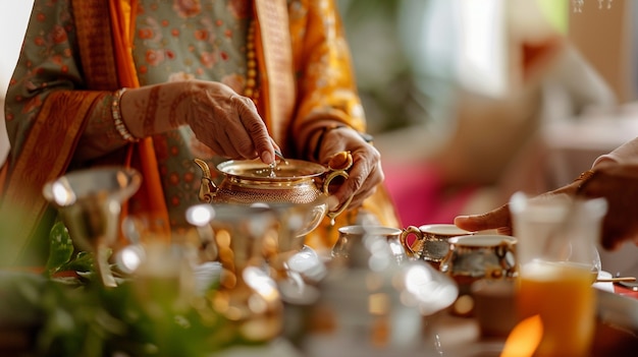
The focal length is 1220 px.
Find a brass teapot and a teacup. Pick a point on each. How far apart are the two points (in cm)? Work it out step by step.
Brass teapot: pixel (274, 182), depth ≈ 133.9 cm
Teacup: pixel (430, 241), depth ≈ 130.8 cm
Difference in the image plane ≈ 18.0 cm
Depth difference = 133.9 - 130.8 = 3.1 cm
Total distance = √(difference in the image plane² + depth difference²) = √(18.0² + 3.1²) = 18.3 cm
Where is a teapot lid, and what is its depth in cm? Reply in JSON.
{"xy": [271, 170], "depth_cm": 145.8}
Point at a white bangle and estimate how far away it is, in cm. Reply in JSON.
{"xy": [119, 117], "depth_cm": 157.8}
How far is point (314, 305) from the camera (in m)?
1.089
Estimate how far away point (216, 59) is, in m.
1.714
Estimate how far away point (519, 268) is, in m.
1.149
